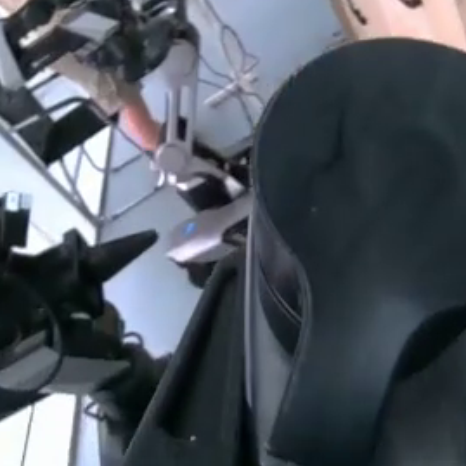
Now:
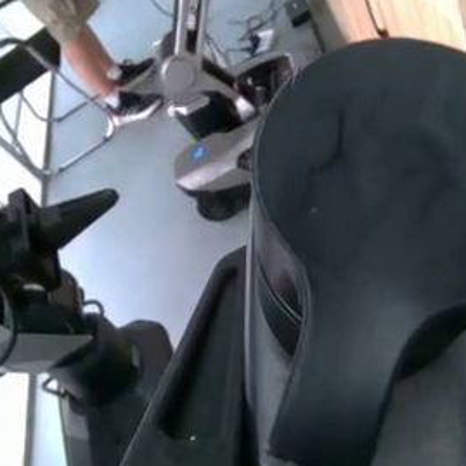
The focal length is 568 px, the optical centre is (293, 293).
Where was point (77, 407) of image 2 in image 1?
[113, 429]
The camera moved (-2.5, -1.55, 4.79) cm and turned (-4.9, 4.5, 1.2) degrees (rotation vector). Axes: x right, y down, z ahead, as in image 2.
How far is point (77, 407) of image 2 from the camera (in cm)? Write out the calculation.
Match in image 1: (113, 429)
Lens distortion: small
With the camera's turn undone = (113, 429) rotated by (4.9, -4.5, -1.2) degrees = (69, 386)
Shift in y = 386 − 407 = -21 px
Pixels from centre = 386 − 293 = 93 px
Depth = (focal length × move down − pixels from centre × move ahead) / shift = (568 × (-1.55) − 93 × 4.79) / (-21) = (-880.4 − 445.47) / (-21) = -1325.87 / (-21) = 63.1 cm
